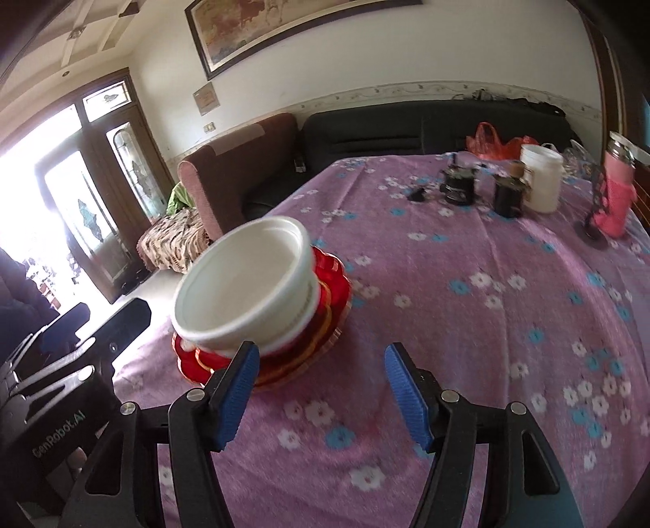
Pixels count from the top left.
(1) What's the camera's distance to the spot at pixel (x=350, y=367)? Answer in inches. A rough figure will do.
Solution: The z-distance from the camera to the spot at pixel (x=350, y=367) is 9in.
(2) What's the camera's distance to the spot at pixel (x=208, y=220)? Answer in inches. A rough figure will do.
Solution: The z-distance from the camera to the spot at pixel (x=208, y=220) is 53in.
(3) What's the camera's distance to the spot at pixel (x=210, y=261)? Answer in inches. A rough figure will do.
Solution: The z-distance from the camera to the spot at pixel (x=210, y=261) is 10in.
